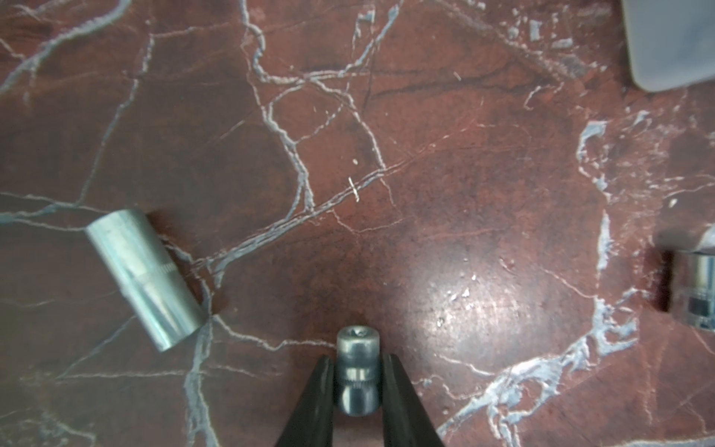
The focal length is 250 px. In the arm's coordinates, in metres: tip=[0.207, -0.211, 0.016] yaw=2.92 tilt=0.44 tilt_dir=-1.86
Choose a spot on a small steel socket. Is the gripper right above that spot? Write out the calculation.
Small steel socket: pixel (356, 372)
Going straight down, the gripper lands at: (356, 364)
Error right in the image: about 0.000 m
Error up in the image: about 0.002 m
Image right, in the arm's axes = (cos(yaw), sin(yaw)) = (cos(2.92), sin(2.92)) = (-0.976, 0.220)
Image up, in the arm's axes = (-sin(yaw), cos(yaw)) = (-0.220, -0.976)
Move = error right * image right + error up * image up = 0.000 * (-0.976, 0.220) + 0.002 * (-0.220, -0.976) = (0.000, -0.002) m
Goal = tip + move = (0.207, -0.211) + (0.000, -0.002) = (0.207, -0.213) m
Distance to move = sqrt(0.000^2 + (-0.002)^2) = 0.002 m
Lined up (within 0.02 m)? 0.002 < 0.02, so yes
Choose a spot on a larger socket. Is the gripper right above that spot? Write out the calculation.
Larger socket: pixel (145, 278)
Going straight down, the gripper lands at: (356, 364)
Error right in the image: about -0.074 m
Error up in the image: about 0.033 m
Image right, in the arm's axes = (cos(yaw), sin(yaw)) = (cos(2.92), sin(2.92)) = (-0.976, 0.220)
Image up, in the arm's axes = (-sin(yaw), cos(yaw)) = (-0.220, -0.976)
Move = error right * image right + error up * image up = -0.074 * (-0.976, 0.220) + 0.033 * (-0.220, -0.976) = (0.065, -0.048) m
Goal = tip + move = (0.207, -0.211) + (0.065, -0.048) = (0.272, -0.259) m
Distance to move = sqrt(0.065^2 + (-0.048)^2) = 0.081 m
Lined up (within 0.02 m)? 0.081 >= 0.02, so no
